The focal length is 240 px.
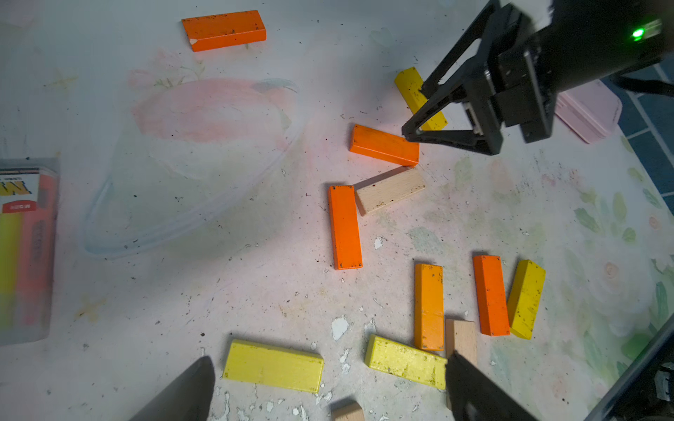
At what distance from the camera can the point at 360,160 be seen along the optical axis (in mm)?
295

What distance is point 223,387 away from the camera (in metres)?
0.220

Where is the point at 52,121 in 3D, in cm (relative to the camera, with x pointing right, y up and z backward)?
(-27.2, 9.4, -23.2)

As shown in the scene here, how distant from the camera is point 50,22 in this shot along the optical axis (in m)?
0.248

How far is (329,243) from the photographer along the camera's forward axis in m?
0.266

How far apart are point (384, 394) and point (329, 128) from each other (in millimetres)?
287

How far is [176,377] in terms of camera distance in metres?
0.214

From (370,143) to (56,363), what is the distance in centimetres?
35.4

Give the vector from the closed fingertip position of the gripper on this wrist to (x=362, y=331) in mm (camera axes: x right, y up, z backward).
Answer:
(34, -59, -161)

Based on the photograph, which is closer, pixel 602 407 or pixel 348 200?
pixel 348 200

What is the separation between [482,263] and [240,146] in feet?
1.036

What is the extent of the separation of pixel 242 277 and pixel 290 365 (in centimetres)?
9.2

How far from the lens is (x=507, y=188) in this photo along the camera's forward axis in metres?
0.338

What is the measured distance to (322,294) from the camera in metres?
0.254

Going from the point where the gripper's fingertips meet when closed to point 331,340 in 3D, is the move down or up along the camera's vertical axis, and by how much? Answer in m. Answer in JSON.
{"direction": "down", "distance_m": 0.065}

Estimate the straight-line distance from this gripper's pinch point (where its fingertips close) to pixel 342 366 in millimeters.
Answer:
174

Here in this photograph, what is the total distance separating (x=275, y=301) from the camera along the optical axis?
9.56 inches

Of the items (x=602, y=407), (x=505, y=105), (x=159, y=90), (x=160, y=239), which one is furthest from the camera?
(x=602, y=407)

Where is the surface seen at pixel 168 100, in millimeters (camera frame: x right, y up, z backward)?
(-177, 125, -258)

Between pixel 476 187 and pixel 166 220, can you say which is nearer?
pixel 166 220

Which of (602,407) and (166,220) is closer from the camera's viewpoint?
(166,220)

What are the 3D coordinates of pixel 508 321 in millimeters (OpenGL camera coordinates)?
(220, -114, -291)

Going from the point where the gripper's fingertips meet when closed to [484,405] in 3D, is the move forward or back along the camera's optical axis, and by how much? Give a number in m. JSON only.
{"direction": "back", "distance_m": 0.026}

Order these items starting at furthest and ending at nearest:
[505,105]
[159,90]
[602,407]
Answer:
[602,407] > [159,90] > [505,105]

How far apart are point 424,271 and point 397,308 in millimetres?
51

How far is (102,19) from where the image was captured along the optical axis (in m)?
0.260

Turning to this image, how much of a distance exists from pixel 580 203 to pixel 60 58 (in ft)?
2.252
